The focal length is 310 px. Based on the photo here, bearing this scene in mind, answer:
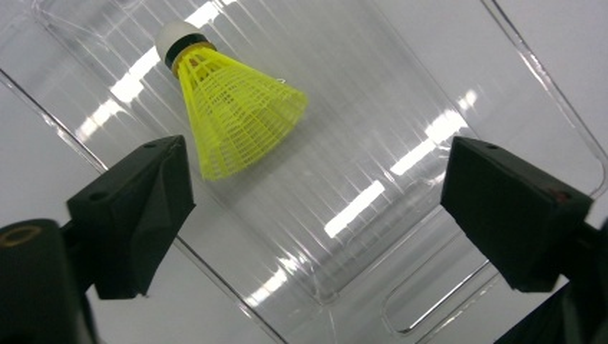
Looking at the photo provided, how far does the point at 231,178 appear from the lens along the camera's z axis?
193 mm

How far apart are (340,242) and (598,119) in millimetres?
192

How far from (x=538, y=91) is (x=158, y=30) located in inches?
9.43

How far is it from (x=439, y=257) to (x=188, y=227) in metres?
0.17

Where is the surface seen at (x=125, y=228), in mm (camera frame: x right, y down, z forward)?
(-38, 12, 66)

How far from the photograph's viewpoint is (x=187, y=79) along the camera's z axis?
151 millimetres

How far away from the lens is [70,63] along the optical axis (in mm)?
176

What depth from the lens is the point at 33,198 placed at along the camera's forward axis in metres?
0.19

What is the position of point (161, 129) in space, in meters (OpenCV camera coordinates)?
(-0.085, -0.025, 0.185)

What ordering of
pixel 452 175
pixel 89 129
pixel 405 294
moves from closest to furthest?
1. pixel 452 175
2. pixel 89 129
3. pixel 405 294

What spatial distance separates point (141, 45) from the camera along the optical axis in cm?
17.8

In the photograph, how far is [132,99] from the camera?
182 millimetres

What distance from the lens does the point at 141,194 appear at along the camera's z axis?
0.07m

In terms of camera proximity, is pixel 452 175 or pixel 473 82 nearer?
pixel 452 175

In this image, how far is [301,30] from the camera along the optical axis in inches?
7.22

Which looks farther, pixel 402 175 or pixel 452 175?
pixel 402 175

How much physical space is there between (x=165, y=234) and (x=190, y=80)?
0.09 m

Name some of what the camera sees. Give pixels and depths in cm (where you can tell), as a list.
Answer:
- yellow shuttlecock [233,108]: 14.3 cm
- clear bin [445,92]
